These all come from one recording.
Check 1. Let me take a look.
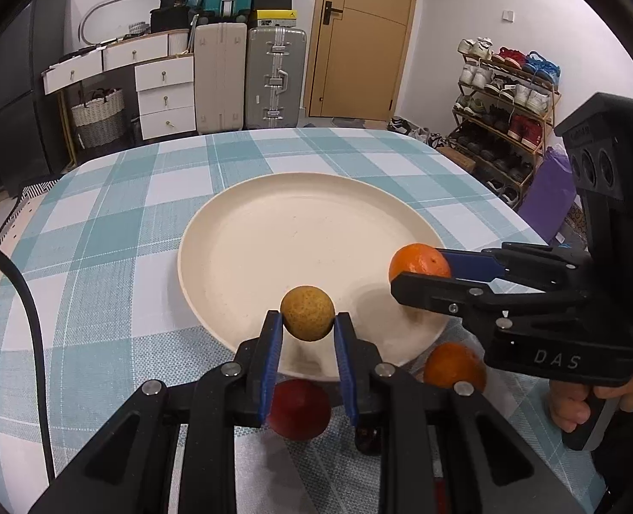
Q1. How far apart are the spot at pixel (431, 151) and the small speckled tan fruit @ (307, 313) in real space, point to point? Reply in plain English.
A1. roughly 0.53 m

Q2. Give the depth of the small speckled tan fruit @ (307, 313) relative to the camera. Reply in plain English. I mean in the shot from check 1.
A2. 0.13 m from the camera.

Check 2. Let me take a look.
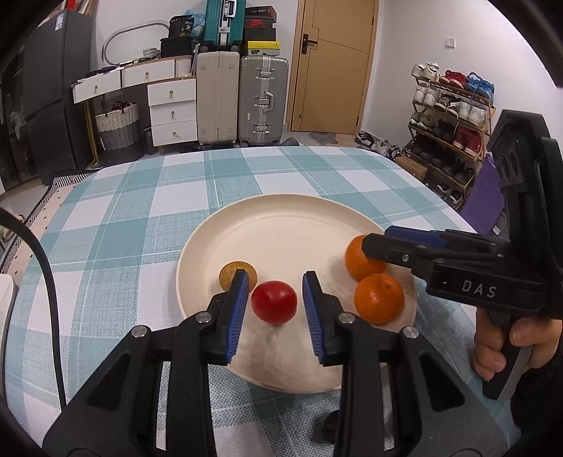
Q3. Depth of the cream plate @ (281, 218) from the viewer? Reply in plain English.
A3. Looks like 0.27 m.

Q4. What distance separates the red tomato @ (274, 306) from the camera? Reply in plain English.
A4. Around 0.14 m.

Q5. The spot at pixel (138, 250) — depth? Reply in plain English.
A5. The camera is 0.21 m from the spot at pixel (138, 250).

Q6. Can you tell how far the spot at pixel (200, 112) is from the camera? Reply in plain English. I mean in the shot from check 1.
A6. Looks like 1.60 m.

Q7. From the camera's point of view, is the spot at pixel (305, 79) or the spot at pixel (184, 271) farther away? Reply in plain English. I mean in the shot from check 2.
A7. The spot at pixel (305, 79) is farther.

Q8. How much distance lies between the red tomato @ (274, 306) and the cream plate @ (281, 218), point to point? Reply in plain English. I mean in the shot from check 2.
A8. Straight line: 0.14 m.

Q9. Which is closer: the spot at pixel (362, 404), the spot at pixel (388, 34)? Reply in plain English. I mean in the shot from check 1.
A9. Should be the spot at pixel (362, 404).

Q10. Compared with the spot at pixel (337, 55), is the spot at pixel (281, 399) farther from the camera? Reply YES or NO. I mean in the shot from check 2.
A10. NO.

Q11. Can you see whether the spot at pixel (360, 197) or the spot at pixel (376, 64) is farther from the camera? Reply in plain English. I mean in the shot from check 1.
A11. The spot at pixel (376, 64) sits farther back.

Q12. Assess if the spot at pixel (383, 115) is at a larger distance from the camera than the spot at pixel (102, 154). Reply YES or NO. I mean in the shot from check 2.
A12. YES.

